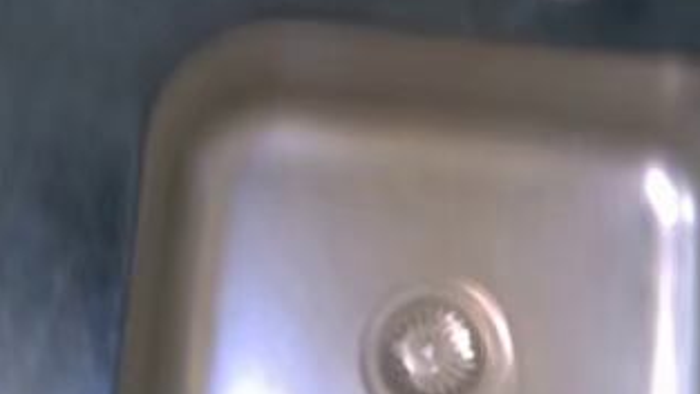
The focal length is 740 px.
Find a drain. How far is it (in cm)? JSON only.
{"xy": [439, 339], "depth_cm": 38.3}
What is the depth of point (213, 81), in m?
0.391
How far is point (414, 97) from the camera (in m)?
0.403
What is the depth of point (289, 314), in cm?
38.0
